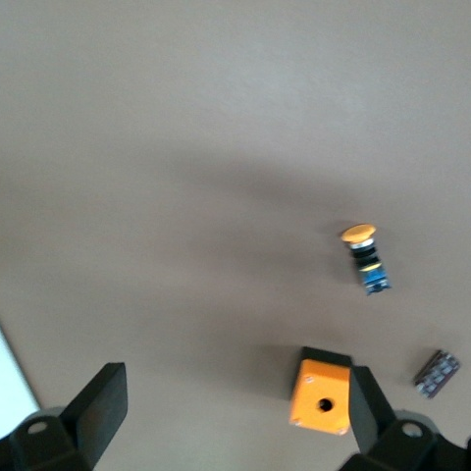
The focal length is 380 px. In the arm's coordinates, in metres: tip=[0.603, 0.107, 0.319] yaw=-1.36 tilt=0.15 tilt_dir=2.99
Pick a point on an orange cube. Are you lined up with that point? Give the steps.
Orange cube: at (322, 392)
Going straight down, the gripper lands at: (268, 221)
Gap right in the picture ≈ 0.067 m
Gap up in the picture ≈ -0.204 m
Picture right, in the arm's axes = (cos(yaw), sin(yaw)) = (cos(-1.36), sin(-1.36)) = (0.209, -0.978)
Picture up, in the arm's axes = (-sin(yaw), cos(yaw)) = (0.978, 0.209)
Move = gap right × picture right + gap up × picture up = 0.067 × (0.209, -0.978) + (-0.204) × (0.978, 0.209) = (-0.186, -0.108) m
Goal = tip + move = (0.603, 0.107) + (-0.186, -0.108) = (0.417, -0.001) m
Length of the move = √((-0.186)² + (-0.108)²) = 0.215 m
Lined up (within 0.02 m)? 0.215 ≥ 0.02, so no
